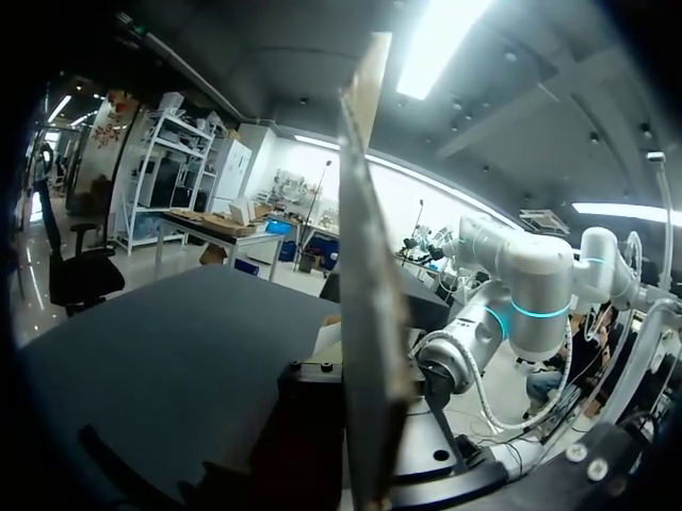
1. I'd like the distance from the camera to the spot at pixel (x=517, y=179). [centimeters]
371.3cm
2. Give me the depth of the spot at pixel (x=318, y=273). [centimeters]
396.8cm
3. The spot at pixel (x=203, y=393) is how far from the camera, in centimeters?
22.1cm
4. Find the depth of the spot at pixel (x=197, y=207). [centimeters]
292.6cm
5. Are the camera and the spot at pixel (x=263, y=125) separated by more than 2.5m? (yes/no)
yes
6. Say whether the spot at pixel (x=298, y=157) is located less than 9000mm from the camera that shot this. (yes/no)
yes
